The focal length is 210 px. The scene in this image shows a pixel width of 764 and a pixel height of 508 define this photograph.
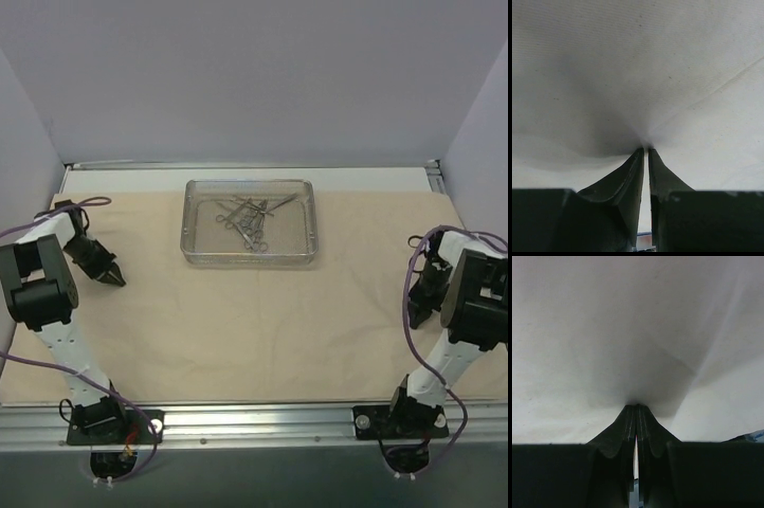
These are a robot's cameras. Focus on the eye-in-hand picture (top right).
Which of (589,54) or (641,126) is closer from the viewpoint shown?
(589,54)

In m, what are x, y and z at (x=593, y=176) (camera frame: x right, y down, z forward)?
(-0.034, 0.039, 0.164)

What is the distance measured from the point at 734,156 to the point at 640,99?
13.5 centimetres

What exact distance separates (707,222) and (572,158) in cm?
11.7

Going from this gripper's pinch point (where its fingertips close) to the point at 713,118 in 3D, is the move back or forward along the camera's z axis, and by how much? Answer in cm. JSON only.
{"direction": "back", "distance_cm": 2.2}

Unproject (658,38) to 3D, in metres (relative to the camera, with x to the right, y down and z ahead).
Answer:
(0.008, -0.032, 0.075)

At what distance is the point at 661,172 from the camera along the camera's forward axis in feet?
0.313

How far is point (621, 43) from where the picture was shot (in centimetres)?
7.4

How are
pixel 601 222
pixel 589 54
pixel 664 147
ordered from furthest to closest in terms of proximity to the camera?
pixel 664 147 → pixel 589 54 → pixel 601 222

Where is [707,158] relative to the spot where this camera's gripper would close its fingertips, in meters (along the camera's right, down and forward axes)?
(0.056, 0.011, 0.031)

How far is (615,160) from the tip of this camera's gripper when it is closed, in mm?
23

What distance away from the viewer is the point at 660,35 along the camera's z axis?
0.074m

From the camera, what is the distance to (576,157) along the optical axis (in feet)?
0.438

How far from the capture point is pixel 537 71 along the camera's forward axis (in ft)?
0.254

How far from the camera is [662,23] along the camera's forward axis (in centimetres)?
7.0

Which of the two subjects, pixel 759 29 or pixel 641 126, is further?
pixel 641 126

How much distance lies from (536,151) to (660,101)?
7.6cm

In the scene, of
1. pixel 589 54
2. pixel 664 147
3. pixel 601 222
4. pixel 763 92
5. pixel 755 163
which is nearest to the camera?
pixel 601 222

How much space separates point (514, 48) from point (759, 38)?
0.092 metres

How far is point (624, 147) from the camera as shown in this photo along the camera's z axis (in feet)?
0.446

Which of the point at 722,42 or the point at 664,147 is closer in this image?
the point at 722,42

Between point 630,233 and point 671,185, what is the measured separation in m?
0.035

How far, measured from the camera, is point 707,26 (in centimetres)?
7.4

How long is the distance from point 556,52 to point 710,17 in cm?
5.5

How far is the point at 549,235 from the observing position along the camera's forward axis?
0.031m

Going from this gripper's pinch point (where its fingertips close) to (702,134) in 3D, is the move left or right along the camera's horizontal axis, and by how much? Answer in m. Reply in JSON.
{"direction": "right", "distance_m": 0.039}

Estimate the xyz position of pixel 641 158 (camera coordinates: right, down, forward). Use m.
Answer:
(0.002, 0.021, 0.131)
